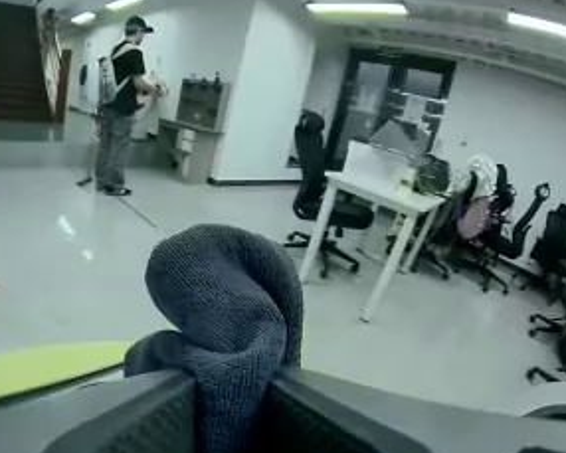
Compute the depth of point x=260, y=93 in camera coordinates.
approx. 151.5in
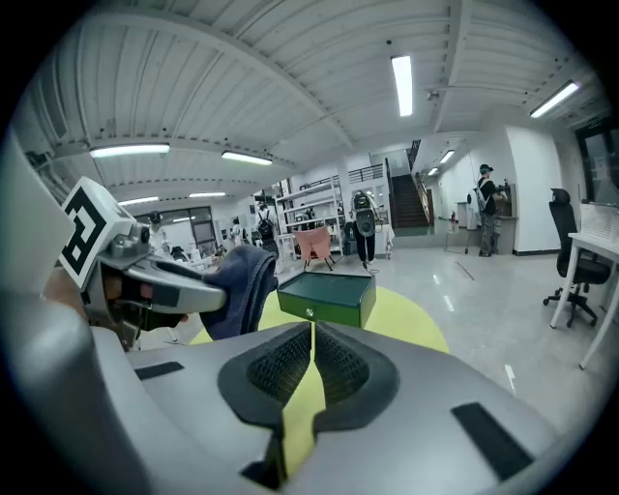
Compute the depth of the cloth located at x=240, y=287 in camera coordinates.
approx. 5.9in
